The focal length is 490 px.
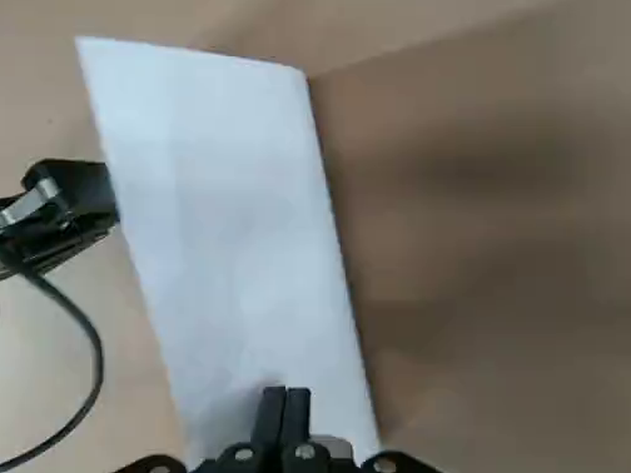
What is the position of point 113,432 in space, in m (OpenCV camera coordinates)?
(-0.203, 0.197, 0.483)

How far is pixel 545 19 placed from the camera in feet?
0.573

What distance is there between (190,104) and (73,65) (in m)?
0.257

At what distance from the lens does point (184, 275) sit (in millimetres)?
158

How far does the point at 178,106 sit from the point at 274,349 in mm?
99

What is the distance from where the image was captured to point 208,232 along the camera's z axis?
0.168 meters

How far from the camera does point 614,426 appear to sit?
19.6cm

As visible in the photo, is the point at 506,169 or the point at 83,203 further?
the point at 83,203

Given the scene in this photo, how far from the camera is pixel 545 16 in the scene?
17.5 cm

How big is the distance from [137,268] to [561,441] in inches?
7.62

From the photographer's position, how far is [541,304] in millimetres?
202

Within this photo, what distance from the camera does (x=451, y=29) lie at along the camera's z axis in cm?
19.7

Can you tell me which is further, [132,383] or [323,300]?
[132,383]

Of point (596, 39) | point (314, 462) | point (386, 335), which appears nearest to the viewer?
point (314, 462)

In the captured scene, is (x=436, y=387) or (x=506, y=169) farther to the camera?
(x=436, y=387)

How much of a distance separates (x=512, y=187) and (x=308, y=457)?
0.142 m

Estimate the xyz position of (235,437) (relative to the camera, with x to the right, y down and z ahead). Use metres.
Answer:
(-0.028, 0.071, 0.170)

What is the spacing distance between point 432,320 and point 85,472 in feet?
1.677

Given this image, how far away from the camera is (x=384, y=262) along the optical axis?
0.246 m

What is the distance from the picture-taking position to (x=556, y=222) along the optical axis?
0.625ft

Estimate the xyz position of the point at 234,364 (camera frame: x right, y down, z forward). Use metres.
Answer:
(-0.029, 0.046, 0.173)

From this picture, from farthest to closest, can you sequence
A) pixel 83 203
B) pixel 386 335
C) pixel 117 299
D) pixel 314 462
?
1. pixel 117 299
2. pixel 386 335
3. pixel 83 203
4. pixel 314 462

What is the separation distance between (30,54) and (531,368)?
0.427m
